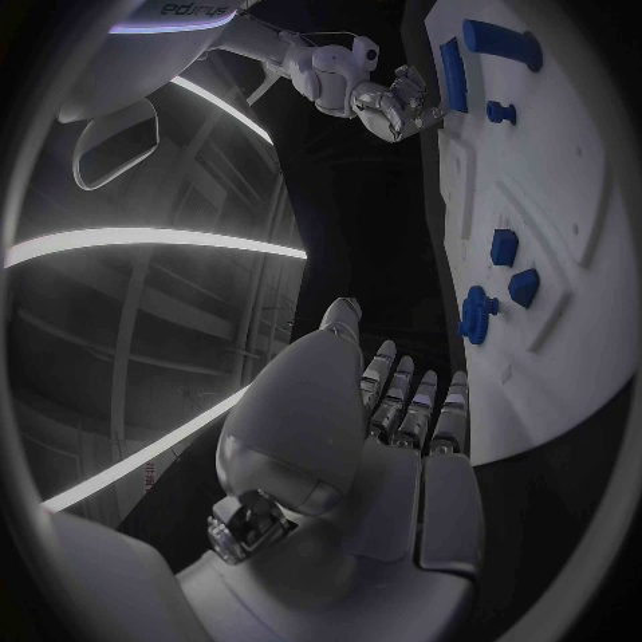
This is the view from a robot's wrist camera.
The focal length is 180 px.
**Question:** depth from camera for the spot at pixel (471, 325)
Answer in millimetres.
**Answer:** Around 174 millimetres.

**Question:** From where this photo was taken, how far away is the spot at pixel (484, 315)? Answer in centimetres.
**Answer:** It's about 15.7 centimetres away.

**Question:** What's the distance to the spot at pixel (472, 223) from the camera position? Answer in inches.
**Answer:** The depth is 7.0 inches.

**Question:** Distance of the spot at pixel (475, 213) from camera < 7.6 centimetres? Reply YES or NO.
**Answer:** NO

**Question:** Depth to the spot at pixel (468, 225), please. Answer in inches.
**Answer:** I'd estimate 7.4 inches.

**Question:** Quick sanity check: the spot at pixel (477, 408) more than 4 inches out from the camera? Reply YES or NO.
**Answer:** YES

